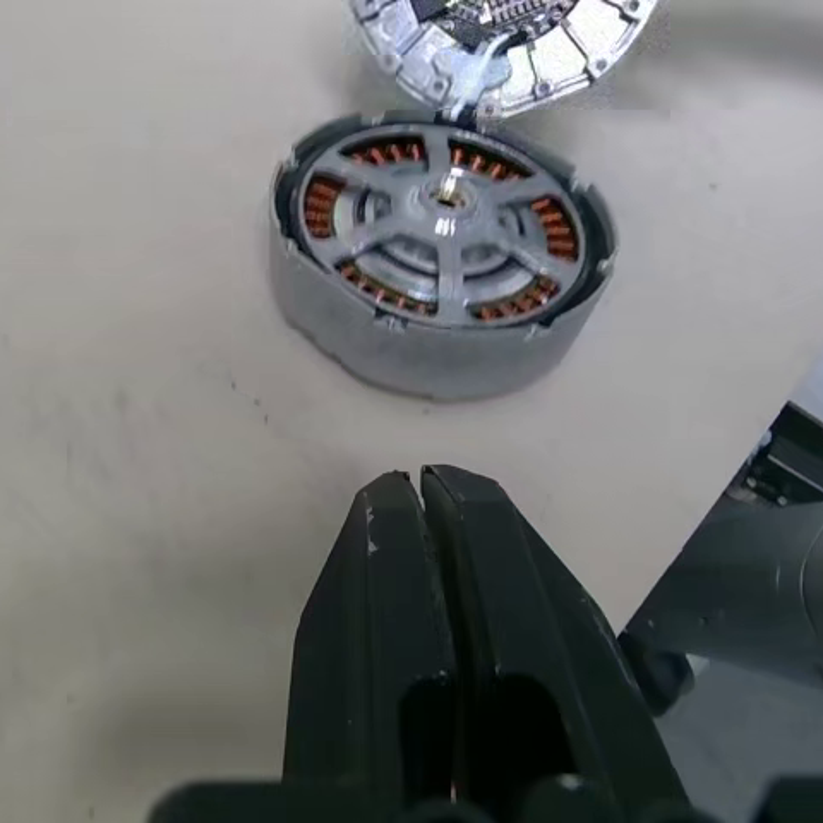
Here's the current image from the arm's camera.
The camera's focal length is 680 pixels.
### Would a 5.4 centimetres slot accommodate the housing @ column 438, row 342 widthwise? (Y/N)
N

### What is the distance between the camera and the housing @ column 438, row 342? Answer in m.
0.151 metres

